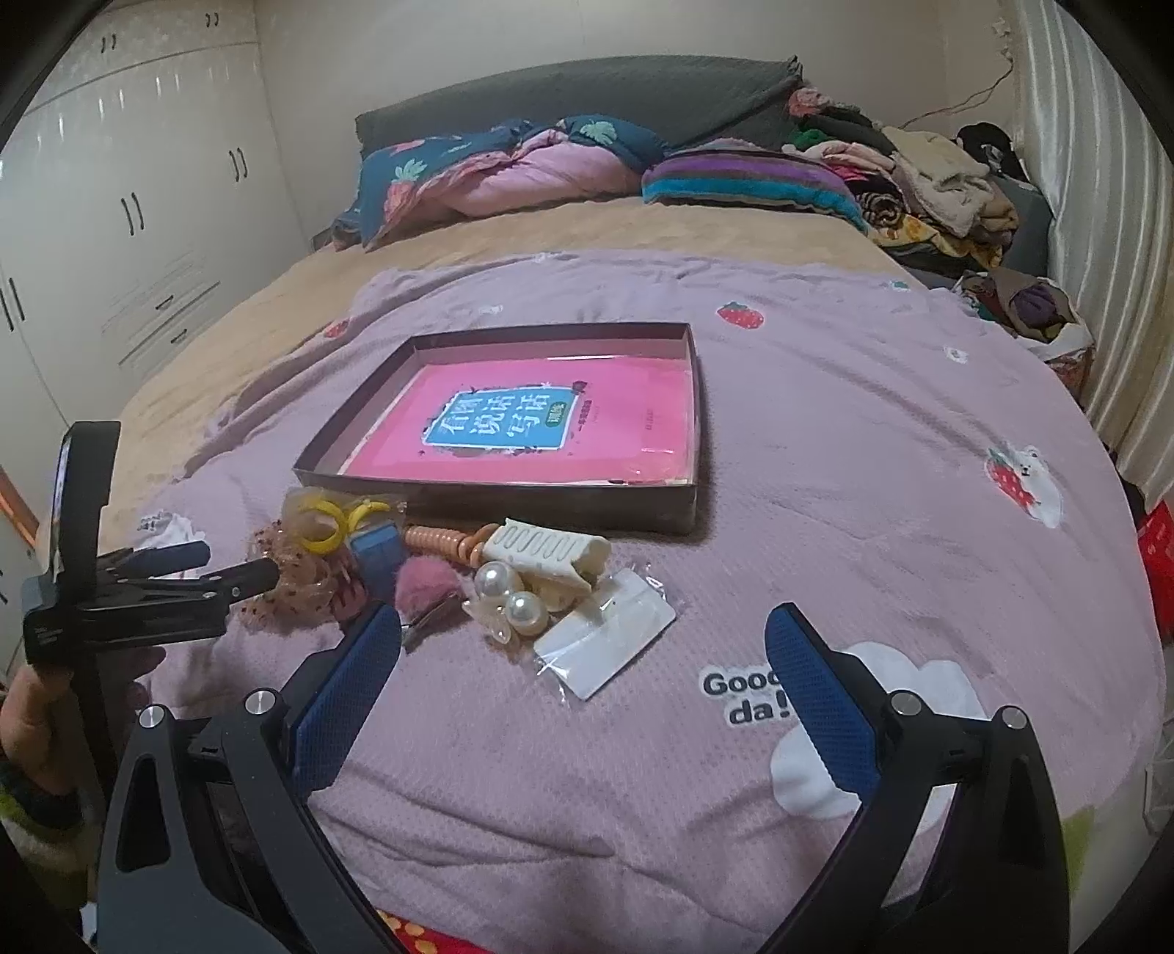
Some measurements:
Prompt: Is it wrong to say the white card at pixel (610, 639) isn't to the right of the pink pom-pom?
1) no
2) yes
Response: 2) yes

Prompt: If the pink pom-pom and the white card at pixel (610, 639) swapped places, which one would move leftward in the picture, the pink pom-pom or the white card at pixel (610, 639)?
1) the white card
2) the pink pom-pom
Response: 1) the white card

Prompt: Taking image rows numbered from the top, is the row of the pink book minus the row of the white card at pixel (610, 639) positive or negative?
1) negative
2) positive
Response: 1) negative

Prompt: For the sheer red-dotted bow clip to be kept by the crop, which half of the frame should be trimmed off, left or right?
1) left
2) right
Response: 2) right

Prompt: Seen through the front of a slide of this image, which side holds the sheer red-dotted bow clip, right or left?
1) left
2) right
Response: 1) left

